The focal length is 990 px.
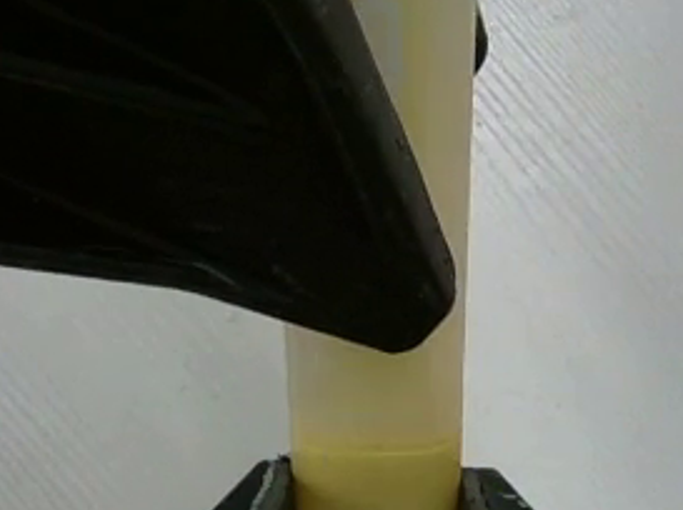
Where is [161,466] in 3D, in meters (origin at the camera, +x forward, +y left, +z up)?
(0.307, 0.056, -0.067)

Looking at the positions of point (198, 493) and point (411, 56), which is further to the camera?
point (198, 493)

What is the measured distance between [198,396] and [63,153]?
8.71 inches

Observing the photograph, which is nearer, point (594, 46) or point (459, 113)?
point (459, 113)

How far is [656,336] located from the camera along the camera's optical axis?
0.307m

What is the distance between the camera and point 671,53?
0.319 m

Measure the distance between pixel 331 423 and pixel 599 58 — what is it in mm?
226

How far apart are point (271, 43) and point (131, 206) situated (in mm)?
24

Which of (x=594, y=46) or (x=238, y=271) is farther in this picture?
(x=594, y=46)

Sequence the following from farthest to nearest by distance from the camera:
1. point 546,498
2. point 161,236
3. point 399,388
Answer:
point 546,498 → point 399,388 → point 161,236

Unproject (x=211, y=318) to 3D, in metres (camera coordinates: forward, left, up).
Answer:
(0.313, 0.041, -0.021)

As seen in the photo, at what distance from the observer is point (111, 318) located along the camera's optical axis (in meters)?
0.314

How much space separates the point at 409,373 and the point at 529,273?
0.193 metres

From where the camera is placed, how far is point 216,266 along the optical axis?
10.6 cm

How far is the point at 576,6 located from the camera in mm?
323

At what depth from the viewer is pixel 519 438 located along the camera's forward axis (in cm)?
30.4

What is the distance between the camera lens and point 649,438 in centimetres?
30.2

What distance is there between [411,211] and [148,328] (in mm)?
223

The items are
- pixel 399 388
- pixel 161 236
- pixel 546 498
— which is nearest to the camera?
pixel 161 236

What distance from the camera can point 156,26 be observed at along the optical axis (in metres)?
0.086

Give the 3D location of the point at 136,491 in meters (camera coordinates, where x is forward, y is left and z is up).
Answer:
(0.306, 0.064, -0.074)

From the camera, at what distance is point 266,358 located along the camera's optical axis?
311mm

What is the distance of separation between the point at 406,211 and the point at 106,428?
23.0cm
